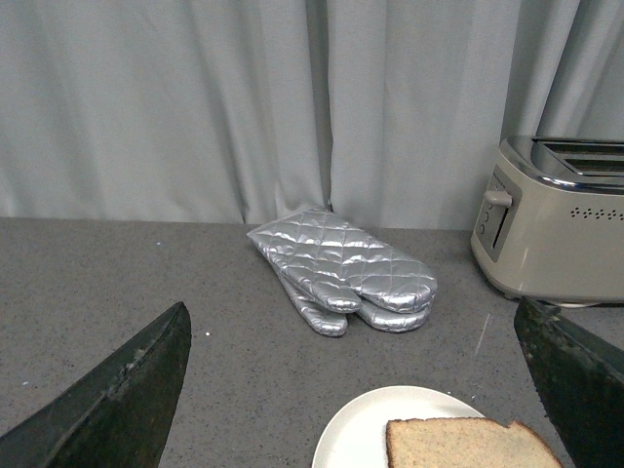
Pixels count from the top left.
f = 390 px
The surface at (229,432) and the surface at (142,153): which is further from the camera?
The surface at (142,153)
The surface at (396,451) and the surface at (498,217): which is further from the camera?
The surface at (498,217)
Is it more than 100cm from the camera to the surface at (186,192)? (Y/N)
N
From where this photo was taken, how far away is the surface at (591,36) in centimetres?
Approx. 52.0cm
